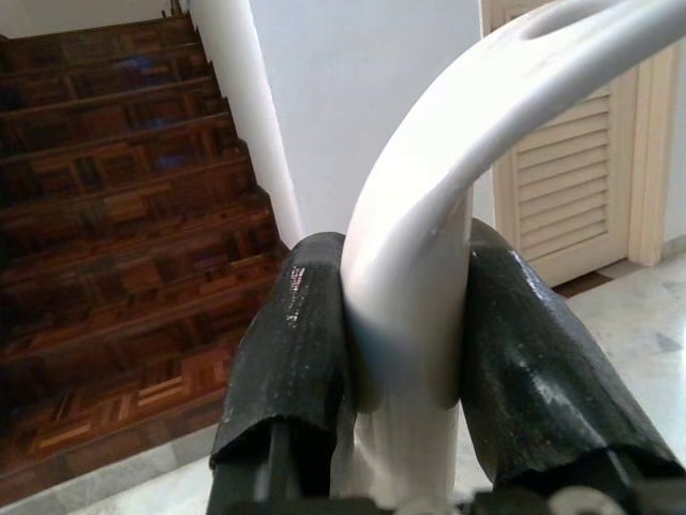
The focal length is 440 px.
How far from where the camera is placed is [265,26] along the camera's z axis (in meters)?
0.917

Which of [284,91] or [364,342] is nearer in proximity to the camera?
[364,342]

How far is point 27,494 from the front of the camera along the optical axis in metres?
0.992

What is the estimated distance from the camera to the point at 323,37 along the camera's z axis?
0.950m

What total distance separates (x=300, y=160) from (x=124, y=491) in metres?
0.919

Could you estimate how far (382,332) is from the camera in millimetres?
65

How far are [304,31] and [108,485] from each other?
3.793ft

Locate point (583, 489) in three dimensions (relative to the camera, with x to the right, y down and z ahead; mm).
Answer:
(47, 47, 85)

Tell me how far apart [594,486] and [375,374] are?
0.175ft

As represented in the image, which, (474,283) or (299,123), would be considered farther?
(299,123)

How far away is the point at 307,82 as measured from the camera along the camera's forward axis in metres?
0.964

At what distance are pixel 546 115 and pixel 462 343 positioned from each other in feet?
0.175

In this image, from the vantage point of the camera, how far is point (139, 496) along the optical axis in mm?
1050

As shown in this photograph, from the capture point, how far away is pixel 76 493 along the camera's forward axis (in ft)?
3.379

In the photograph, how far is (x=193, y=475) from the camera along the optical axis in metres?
1.079

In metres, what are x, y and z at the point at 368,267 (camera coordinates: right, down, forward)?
(0.004, 0.003, 0.062)

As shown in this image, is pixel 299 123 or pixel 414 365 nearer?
pixel 414 365
